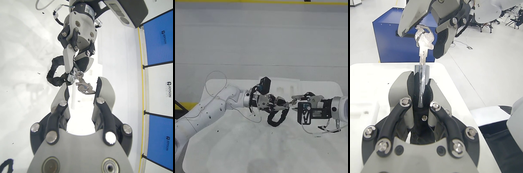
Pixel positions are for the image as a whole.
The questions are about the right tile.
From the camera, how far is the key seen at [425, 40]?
12.4 centimeters
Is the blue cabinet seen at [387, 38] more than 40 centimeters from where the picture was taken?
yes
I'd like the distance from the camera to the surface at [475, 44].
284.0 centimeters
